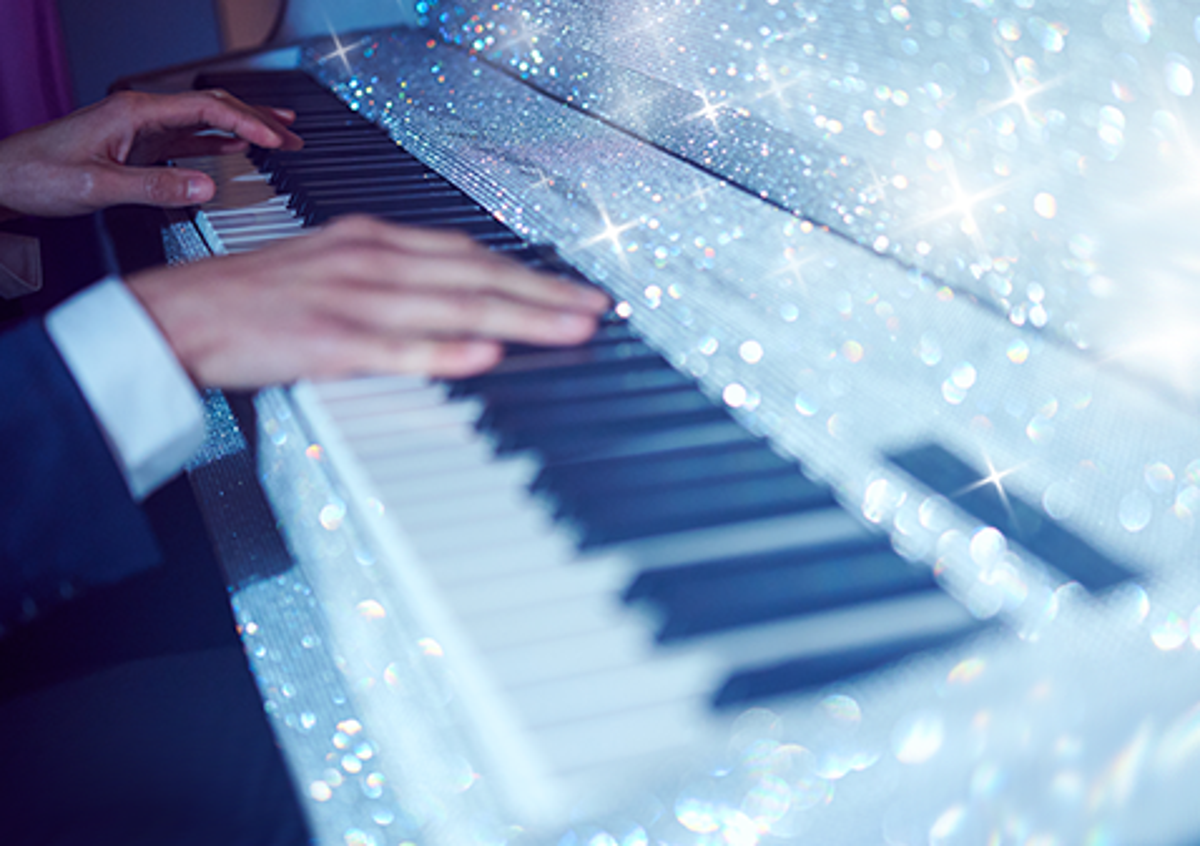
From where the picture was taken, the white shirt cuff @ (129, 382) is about 46 centimeters away.
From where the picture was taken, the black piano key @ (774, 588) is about 35 centimeters away.
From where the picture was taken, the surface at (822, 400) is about 41 centimeters away.
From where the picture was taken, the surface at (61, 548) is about 43 centimeters away.
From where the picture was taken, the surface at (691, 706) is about 32 centimeters away.
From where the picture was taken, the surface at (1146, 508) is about 36 centimeters away.
